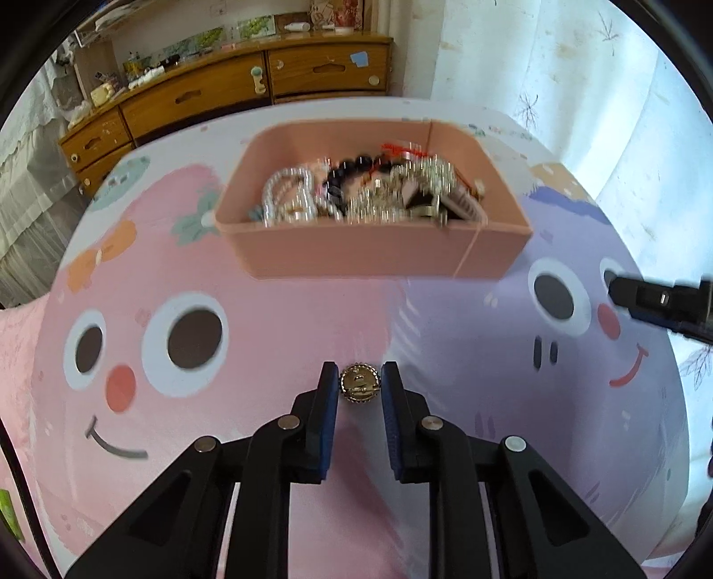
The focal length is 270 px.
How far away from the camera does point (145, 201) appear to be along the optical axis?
0.212 metres

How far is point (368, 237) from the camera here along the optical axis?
5.31 inches

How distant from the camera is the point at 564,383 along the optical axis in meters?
0.132

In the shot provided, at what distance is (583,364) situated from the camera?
138 mm

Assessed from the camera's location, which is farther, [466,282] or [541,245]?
[541,245]

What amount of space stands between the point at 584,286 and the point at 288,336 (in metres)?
0.232

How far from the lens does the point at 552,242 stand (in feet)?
0.624

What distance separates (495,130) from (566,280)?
10.32 inches

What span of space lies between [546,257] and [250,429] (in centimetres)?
23.9

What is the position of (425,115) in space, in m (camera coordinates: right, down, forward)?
(0.094, -0.252, 0.298)

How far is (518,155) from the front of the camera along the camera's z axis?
26.3 cm

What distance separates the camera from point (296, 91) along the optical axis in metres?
0.600

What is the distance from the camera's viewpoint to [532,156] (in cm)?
26.7

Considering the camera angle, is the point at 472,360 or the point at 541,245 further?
the point at 541,245

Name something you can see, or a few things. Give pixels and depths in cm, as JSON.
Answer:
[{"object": "wooden drawer chest", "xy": [250, 89], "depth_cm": 56.0}, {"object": "small round gold brooch", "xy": [359, 383], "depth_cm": 13.1}, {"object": "pink box", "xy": [379, 258], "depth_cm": 15.0}]

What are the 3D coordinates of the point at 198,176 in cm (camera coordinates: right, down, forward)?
(-16.1, -12.9, 22.7)

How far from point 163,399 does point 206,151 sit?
27.5 cm

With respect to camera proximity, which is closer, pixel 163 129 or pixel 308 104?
pixel 308 104
